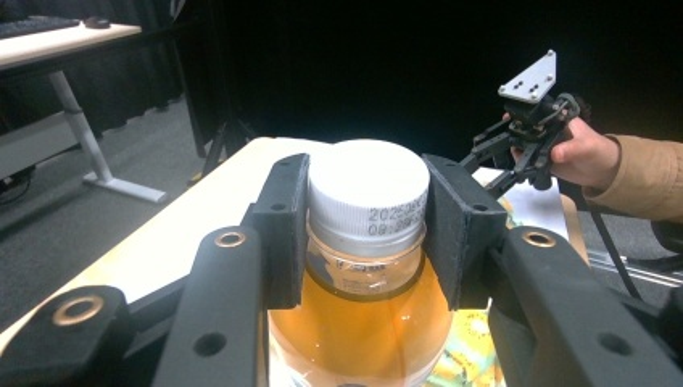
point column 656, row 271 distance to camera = 1.23 m
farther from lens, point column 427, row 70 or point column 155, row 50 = Point column 155, row 50
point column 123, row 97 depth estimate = 2.21 m
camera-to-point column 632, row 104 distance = 0.83 m
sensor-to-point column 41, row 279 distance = 1.26 m
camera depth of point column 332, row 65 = 1.26 m
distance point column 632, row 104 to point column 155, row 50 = 2.55 m
